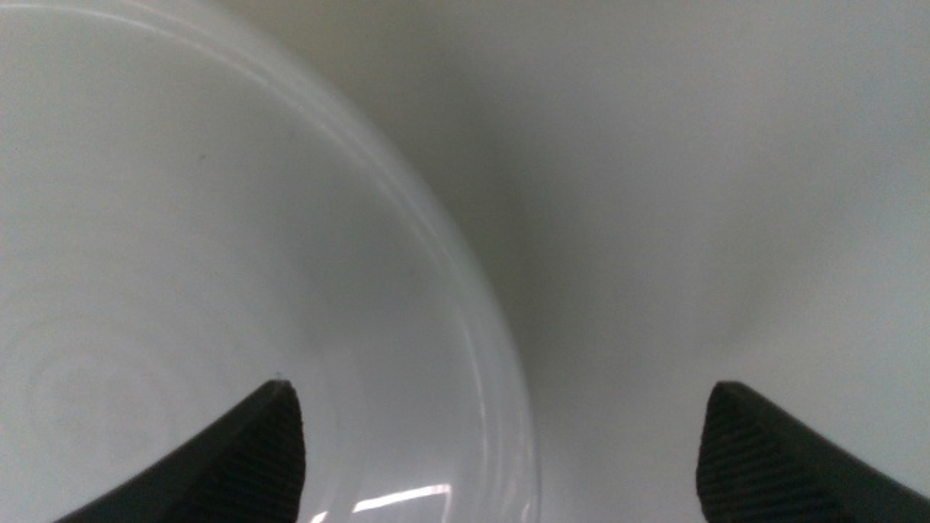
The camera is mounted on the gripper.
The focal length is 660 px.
The alignment correction needed for the white bowl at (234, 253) in the gripper's own frame is five centimetres to the left and three centimetres up.
To be level with the white bowl, the gripper must still advance two centimetres.
